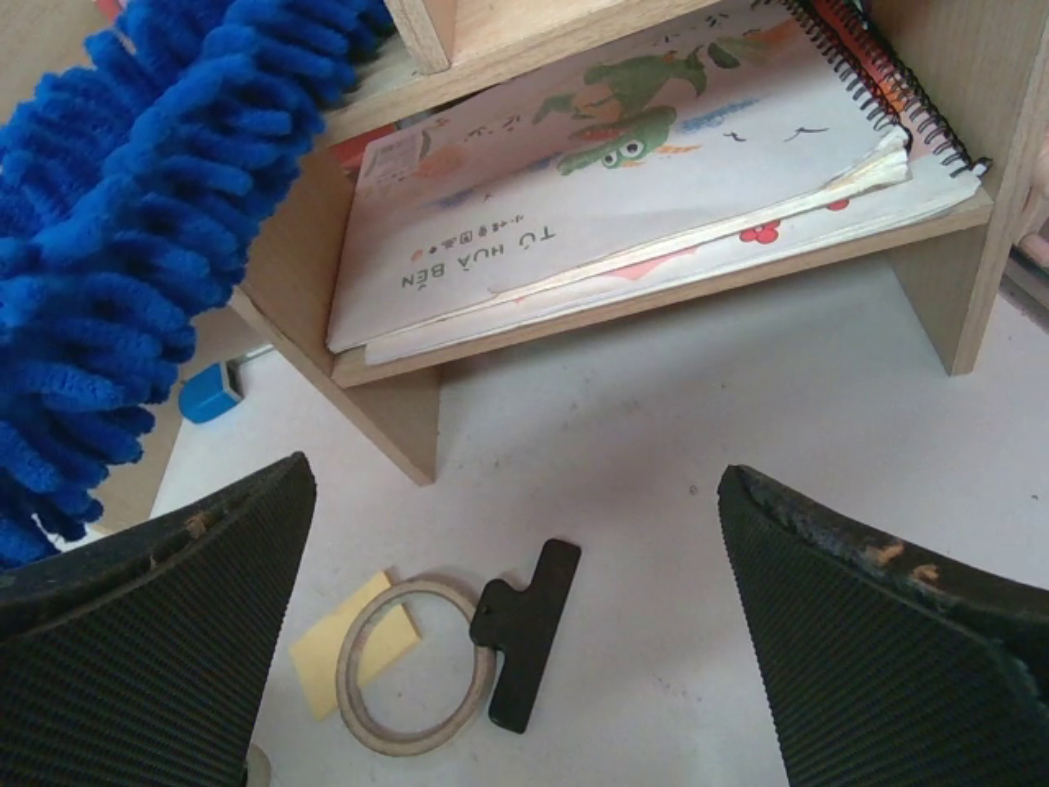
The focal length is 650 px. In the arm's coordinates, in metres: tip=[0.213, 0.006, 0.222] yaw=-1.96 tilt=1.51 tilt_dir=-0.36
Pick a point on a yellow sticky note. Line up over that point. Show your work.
Yellow sticky note: at (315, 655)
Spot straight below the gripper: (675, 688)
Offset right in the picture ≈ -0.213 m
Offset up in the picture ≈ 0.032 m
Picture right, in the arm's axes = (cos(yaw), sin(yaw)) = (cos(-1.96), sin(-1.96)) = (-0.379, -0.925)
Picture up, in the arm's axes = (-sin(yaw), cos(yaw)) = (0.925, -0.379)
Move = offset right × picture right + offset up × picture up = -0.213 × (-0.379, -0.925) + 0.032 × (0.925, -0.379) = (0.110, 0.185) m
Goal = tip + move = (0.213, 0.006) + (0.110, 0.185) = (0.323, 0.191) m
Length of the move = √(0.110² + 0.185²) = 0.215 m
Lined up before the move (within 0.02 m)? 0.215 ≥ 0.02, so no
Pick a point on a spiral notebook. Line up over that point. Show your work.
Spiral notebook: at (705, 127)
Spot straight below the gripper: (675, 688)
Offset right in the picture ≈ 0.067 m
Offset up in the picture ≈ 0.223 m
Picture right, in the arm's axes = (cos(yaw), sin(yaw)) = (cos(-1.96), sin(-1.96)) = (-0.379, -0.925)
Picture up, in the arm's axes = (-sin(yaw), cos(yaw)) = (0.925, -0.379)
Move = offset right × picture right + offset up × picture up = 0.067 × (-0.379, -0.925) + 0.223 × (0.925, -0.379) = (0.181, -0.146) m
Goal = tip + move = (0.213, 0.006) + (0.181, -0.146) = (0.394, -0.140) m
Length of the move = √(0.181² + (-0.146)²) = 0.233 m
Lined up before the move (within 0.02 m)? 0.233 ≥ 0.02, so no
